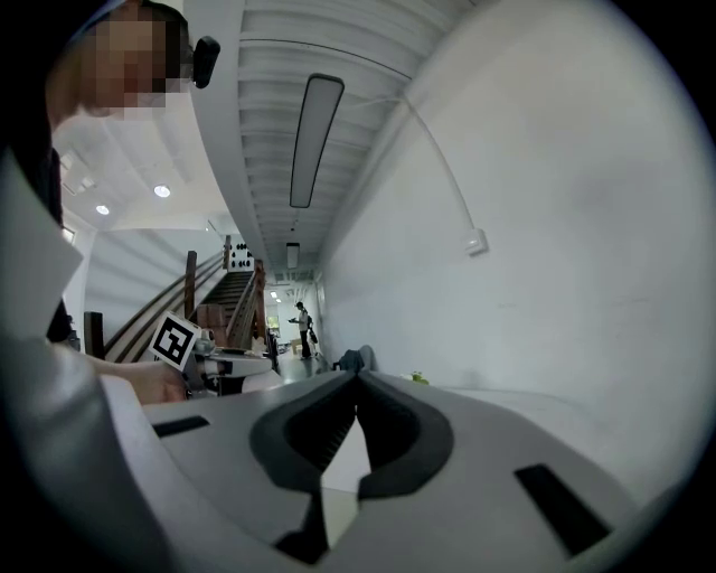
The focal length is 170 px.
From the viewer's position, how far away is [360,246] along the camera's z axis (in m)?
1.690

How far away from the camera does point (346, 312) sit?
2254 mm

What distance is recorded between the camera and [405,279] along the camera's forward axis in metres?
1.068

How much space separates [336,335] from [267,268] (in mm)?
2375

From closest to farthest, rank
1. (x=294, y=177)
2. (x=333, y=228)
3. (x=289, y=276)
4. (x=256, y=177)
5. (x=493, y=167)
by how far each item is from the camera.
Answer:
(x=493, y=167) < (x=294, y=177) < (x=256, y=177) < (x=333, y=228) < (x=289, y=276)

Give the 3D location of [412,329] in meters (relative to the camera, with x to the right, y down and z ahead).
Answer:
(0.331, 0.275, 1.031)

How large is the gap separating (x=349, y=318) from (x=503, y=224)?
1884 millimetres

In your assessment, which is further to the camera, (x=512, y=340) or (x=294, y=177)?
(x=294, y=177)

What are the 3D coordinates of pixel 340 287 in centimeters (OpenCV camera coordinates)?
(-28.2, 0.9, 242.2)

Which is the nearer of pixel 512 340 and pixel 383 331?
pixel 512 340

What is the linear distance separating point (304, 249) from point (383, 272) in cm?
268.2

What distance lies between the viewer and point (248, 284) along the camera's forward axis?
2.239m

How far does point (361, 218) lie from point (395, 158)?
67.8 centimetres

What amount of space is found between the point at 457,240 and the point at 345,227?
63.84 inches

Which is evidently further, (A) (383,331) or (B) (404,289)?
(A) (383,331)

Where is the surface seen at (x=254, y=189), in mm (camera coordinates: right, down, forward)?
(-1219, -1117, 1605)

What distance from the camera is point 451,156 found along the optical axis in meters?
0.635

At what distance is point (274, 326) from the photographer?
4816 millimetres

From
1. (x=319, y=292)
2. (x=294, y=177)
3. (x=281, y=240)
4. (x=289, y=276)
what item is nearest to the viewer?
(x=294, y=177)

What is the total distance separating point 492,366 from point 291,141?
206.3 cm

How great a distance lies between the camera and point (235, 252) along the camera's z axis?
5506 mm

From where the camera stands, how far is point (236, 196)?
1.370m

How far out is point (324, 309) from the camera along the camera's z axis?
361.4 cm
